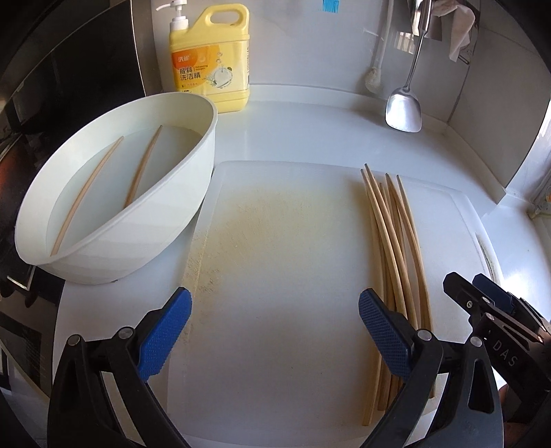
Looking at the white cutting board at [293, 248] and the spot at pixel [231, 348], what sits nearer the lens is the spot at pixel [231, 348].
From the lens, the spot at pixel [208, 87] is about 291 millimeters away.
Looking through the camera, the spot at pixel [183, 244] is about 178 millimeters away.
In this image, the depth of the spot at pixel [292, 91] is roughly 372 millimeters.
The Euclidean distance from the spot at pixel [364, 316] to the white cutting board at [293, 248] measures 86 millimeters.
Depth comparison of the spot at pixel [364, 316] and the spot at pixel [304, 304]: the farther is the spot at pixel [304, 304].
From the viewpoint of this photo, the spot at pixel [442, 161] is 312 millimeters away.
